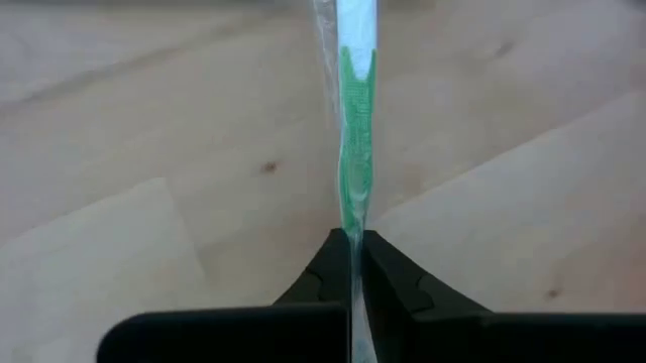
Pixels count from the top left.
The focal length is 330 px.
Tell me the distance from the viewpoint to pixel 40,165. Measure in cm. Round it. ~11 cm.
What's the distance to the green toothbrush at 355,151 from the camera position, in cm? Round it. ~12 cm.
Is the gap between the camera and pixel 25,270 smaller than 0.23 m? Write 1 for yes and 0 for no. 1
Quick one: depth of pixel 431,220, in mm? ~122 mm.
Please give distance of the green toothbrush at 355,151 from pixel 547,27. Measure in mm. ~105 mm.
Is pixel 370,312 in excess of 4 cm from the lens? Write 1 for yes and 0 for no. 1
